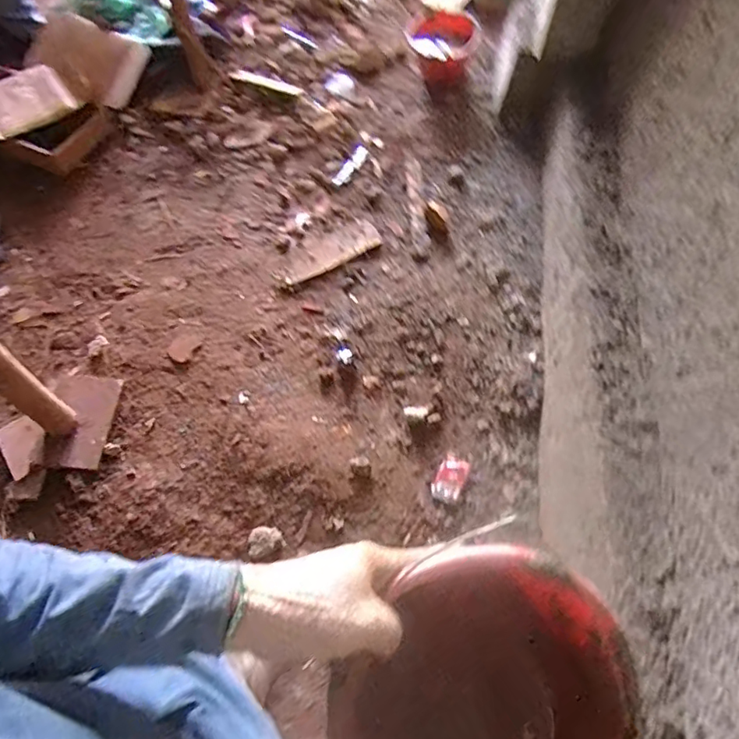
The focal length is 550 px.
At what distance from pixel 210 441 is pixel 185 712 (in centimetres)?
101.1

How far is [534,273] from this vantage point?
5.380ft

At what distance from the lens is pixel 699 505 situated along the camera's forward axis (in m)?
0.905

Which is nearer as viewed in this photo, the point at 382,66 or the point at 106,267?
the point at 106,267

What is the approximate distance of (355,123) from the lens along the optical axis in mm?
1931

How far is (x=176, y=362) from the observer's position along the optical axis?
4.945ft

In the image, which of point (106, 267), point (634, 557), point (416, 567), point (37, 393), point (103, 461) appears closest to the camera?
point (416, 567)

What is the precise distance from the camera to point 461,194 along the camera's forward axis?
5.897ft

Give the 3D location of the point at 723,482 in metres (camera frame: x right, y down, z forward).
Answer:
(0.552, 0.175, 0.850)

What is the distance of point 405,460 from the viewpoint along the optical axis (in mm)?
1425

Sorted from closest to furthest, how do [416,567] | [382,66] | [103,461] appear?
[416,567] → [103,461] → [382,66]

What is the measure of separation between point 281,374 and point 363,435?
0.286 m

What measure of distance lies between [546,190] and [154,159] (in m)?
1.307

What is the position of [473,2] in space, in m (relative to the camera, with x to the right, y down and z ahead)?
(0.420, -1.479, 2.202)

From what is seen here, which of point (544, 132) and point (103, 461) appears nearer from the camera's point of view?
point (103, 461)

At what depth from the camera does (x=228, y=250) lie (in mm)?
1689

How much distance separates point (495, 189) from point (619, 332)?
76.8 cm

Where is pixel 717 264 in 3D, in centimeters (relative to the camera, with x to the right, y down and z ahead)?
(60.1, -18.1, 94.2)

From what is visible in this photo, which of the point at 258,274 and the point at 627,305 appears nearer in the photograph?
the point at 627,305

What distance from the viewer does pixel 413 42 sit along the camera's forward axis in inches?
77.47

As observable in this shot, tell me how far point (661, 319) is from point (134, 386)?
4.212 feet

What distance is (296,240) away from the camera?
1.710 m

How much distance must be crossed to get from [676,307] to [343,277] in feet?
3.001
